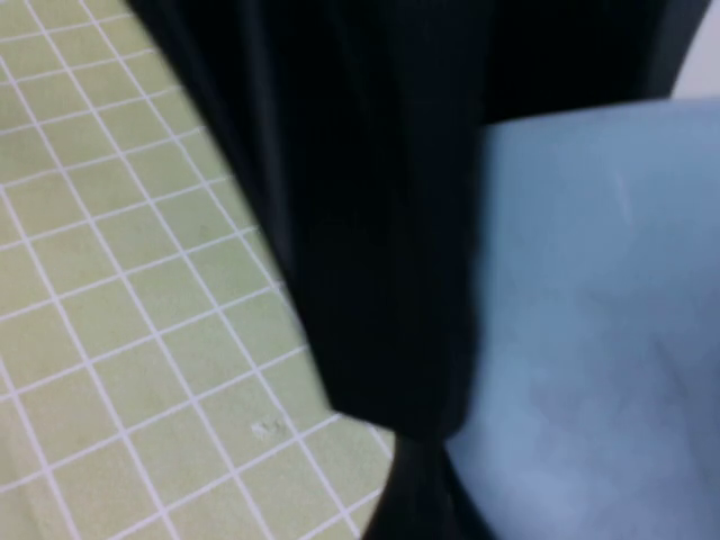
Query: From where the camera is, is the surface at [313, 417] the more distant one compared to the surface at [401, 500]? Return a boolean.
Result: True
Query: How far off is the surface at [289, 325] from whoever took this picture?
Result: Looks like 42.8cm.
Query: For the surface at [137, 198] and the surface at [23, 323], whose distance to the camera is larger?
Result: That's the surface at [137, 198].
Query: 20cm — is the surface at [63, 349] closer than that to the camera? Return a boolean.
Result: False
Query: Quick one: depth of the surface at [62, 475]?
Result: I'd say 35.7cm.
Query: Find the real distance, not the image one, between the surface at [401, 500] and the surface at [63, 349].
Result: approx 35.7cm
